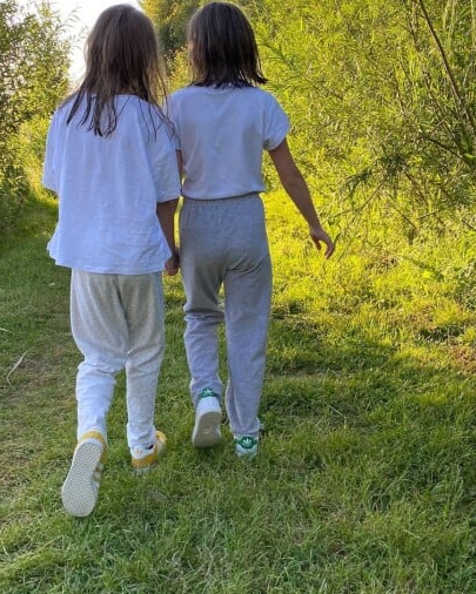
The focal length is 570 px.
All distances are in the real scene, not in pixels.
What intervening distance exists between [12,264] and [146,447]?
350 centimetres

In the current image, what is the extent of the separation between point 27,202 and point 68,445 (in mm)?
5477

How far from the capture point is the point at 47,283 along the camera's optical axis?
183 inches

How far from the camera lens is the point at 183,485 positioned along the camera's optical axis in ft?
6.96

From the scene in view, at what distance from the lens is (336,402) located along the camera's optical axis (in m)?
2.73

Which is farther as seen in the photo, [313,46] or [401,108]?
[313,46]

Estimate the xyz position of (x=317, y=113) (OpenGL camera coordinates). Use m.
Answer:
(0.52, 1.20, -3.67)

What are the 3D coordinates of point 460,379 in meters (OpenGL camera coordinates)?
(1.10, -0.41, -2.89)

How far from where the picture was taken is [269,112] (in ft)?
6.67

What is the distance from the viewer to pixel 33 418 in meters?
2.66

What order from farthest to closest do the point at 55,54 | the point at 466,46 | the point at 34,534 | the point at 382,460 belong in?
the point at 55,54 → the point at 466,46 → the point at 382,460 → the point at 34,534

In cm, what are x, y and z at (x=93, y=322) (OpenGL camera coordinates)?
(-52, -9, -205)

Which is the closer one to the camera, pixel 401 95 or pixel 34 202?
pixel 401 95

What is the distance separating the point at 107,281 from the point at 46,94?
208 inches

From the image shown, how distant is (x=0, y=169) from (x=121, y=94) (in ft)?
16.7

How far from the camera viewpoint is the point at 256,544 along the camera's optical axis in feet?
6.04

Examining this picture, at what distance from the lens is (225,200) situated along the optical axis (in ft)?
6.79

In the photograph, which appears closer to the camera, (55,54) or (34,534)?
(34,534)

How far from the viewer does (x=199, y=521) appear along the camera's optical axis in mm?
1934

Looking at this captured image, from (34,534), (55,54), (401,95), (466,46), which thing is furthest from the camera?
(55,54)

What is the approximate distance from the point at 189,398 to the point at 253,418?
59cm

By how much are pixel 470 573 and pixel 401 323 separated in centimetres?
196

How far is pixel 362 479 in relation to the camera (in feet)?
6.98
